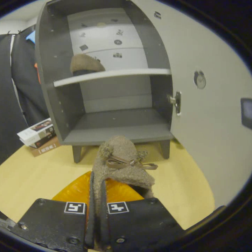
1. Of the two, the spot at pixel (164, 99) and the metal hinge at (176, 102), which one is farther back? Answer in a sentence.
Given the spot at pixel (164, 99) and the metal hinge at (176, 102), the farther one from the lens is the spot at pixel (164, 99).
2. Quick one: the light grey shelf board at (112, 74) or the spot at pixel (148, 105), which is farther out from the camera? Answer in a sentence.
Of the spot at pixel (148, 105) and the light grey shelf board at (112, 74), the more remote from the camera is the spot at pixel (148, 105).
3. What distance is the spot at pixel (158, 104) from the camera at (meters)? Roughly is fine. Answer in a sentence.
From the lens, the spot at pixel (158, 104) is about 0.43 metres away.
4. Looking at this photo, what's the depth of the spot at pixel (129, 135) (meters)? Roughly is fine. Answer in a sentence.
The spot at pixel (129, 135) appears at a camera distance of 0.30 metres.
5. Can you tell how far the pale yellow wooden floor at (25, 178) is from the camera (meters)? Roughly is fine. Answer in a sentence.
From the viewpoint of this photo, the pale yellow wooden floor at (25, 178) is 0.24 metres away.
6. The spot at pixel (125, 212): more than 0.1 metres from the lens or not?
no
